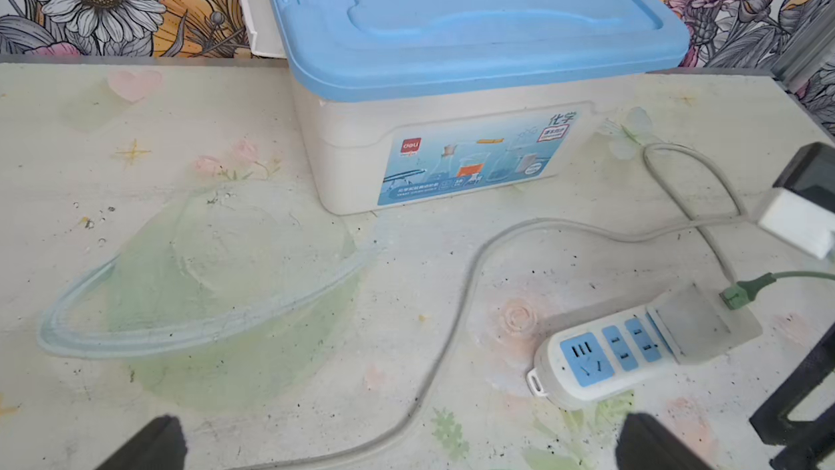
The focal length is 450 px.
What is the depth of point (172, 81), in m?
0.49
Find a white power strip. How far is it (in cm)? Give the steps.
Pixel: (609, 354)
Opposite edges: (528, 385), (729, 310)
Apparent size = sqrt((729 - 528)^2 + (385 - 310)^2) = 215 px
Physical size ≈ 15.8 cm
Depth = focal length * physical size / apparent size = 450 * 15.8 / 215 = 33.1 cm
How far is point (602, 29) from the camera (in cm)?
35.9
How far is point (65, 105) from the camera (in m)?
0.45
